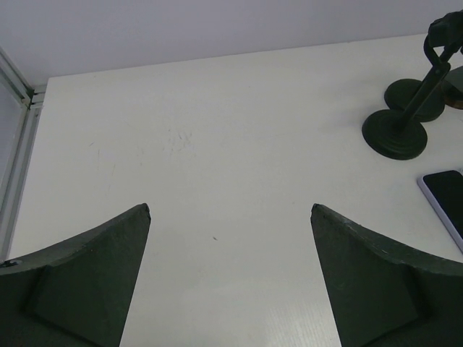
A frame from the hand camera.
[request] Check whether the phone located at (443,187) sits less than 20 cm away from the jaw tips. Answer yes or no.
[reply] no
